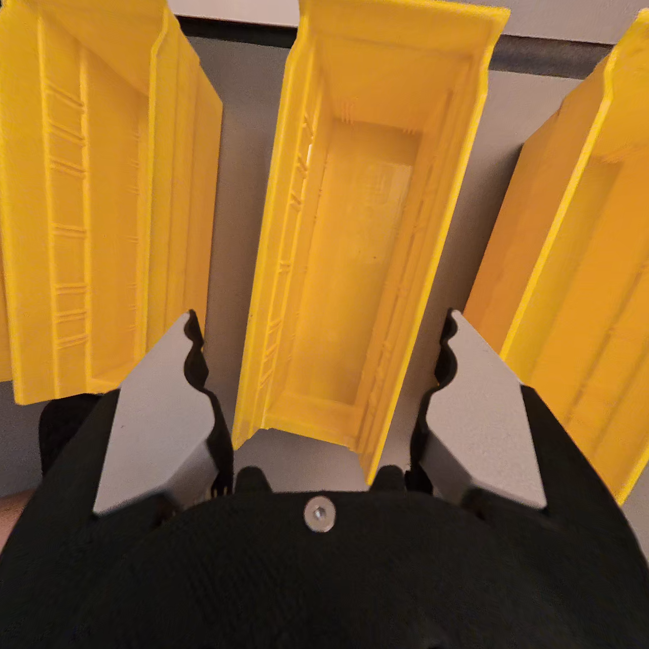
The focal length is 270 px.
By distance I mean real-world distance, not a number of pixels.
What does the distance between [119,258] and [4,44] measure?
14.3 cm

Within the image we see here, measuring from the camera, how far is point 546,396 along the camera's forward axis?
0.24 meters

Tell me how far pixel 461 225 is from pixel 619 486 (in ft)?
0.71

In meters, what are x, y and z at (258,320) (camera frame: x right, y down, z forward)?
(-0.044, -0.002, 0.181)

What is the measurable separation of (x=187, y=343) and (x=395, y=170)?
0.753 feet

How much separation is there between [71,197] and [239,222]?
4.95 inches

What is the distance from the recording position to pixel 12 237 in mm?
185

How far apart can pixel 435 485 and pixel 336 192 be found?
0.792ft

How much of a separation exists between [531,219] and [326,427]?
8.63 inches

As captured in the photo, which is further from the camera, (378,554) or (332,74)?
(332,74)

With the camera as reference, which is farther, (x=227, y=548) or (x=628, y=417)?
(x=628, y=417)

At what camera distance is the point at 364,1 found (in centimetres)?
13.4

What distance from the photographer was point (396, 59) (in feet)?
0.54

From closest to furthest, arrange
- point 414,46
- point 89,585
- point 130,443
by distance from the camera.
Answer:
point 89,585, point 130,443, point 414,46

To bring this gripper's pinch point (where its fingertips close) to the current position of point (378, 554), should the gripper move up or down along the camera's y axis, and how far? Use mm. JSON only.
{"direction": "down", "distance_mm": 51}

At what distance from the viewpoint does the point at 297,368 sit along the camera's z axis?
28.7 centimetres

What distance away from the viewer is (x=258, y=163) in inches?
9.89

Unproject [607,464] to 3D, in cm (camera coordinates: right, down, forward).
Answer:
(19.3, 9.5, 18.5)

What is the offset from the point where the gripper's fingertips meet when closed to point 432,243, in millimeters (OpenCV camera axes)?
(66, -35, 9)

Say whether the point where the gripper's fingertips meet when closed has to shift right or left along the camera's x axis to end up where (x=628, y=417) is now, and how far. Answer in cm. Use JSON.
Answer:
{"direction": "right", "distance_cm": 20.1}

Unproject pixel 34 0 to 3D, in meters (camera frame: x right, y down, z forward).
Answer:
(-0.178, -0.199, 0.167)

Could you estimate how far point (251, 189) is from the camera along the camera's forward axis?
0.26m

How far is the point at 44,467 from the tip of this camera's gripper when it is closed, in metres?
0.42

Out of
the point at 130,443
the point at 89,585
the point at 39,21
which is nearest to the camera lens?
the point at 89,585

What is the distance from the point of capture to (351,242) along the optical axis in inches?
10.09

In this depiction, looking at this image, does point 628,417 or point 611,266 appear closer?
point 628,417

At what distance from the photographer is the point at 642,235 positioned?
0.638ft
